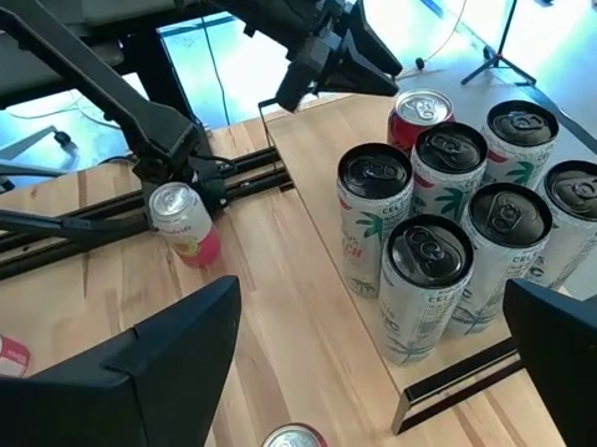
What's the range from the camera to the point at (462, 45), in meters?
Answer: 2.318 meters
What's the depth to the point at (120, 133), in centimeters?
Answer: 216.2 centimeters
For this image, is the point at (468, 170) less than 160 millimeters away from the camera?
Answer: no
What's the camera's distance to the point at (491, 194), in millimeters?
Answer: 261 millimeters
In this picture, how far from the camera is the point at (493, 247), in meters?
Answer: 0.242 meters
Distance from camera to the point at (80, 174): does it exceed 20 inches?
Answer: yes
